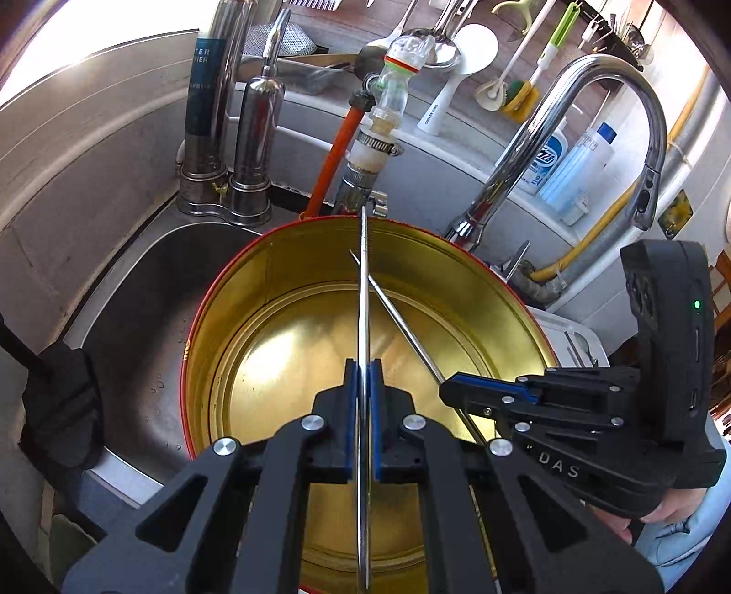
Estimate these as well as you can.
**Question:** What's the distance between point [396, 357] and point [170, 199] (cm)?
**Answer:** 37.8 cm

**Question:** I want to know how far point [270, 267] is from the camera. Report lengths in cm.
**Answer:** 20.0 cm

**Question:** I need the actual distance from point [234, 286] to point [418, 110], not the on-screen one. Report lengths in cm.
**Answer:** 44.2 cm

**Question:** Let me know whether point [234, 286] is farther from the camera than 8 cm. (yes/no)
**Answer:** yes

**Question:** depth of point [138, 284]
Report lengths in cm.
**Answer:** 24.0 cm

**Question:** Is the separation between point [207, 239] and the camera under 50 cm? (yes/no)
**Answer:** yes

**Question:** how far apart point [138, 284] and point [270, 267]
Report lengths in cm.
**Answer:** 18.8 cm

